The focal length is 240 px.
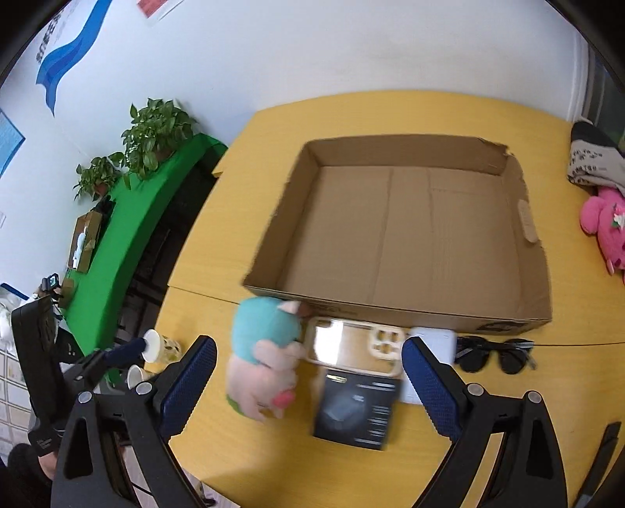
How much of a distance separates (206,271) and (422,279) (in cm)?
45.0

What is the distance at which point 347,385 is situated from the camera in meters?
0.285

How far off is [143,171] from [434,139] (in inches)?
47.56

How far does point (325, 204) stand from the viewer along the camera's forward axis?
1.574 ft

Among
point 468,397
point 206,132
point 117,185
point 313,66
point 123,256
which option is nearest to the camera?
point 468,397

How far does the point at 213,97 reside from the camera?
2.622ft

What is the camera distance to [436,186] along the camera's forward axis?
413 mm

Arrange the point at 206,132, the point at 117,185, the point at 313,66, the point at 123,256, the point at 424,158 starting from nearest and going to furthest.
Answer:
the point at 424,158, the point at 313,66, the point at 123,256, the point at 206,132, the point at 117,185

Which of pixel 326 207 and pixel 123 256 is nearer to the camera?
pixel 326 207

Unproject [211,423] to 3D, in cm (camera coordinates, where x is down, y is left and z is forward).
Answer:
(30.0, 18.9, 35.5)

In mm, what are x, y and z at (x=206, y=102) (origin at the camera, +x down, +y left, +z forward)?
(-730, 473, 826)

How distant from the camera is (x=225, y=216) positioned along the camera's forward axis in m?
0.583

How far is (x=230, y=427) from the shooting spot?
1.124 ft

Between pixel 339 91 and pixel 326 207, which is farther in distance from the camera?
pixel 339 91

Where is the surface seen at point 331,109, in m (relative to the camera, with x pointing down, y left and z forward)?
(-0.507, -0.066, 0.668)

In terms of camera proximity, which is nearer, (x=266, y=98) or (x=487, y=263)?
(x=487, y=263)

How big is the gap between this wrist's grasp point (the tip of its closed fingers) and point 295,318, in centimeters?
20.6

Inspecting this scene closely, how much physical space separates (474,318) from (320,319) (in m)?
0.234

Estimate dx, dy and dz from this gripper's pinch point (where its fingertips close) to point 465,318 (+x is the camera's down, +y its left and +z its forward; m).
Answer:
(0.027, -0.182, 0.110)

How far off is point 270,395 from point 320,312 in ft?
0.468

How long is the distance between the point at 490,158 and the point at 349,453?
58.8 cm

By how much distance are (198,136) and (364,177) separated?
3.183 ft

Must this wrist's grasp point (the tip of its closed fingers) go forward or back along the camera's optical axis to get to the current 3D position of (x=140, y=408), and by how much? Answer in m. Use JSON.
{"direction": "back", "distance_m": 0.076}

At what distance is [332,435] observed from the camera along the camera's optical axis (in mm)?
262

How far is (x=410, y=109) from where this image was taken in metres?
0.552

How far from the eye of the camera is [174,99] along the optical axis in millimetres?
806

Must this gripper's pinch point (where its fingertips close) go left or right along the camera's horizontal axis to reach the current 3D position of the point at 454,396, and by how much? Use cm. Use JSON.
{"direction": "right", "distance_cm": 4.9}
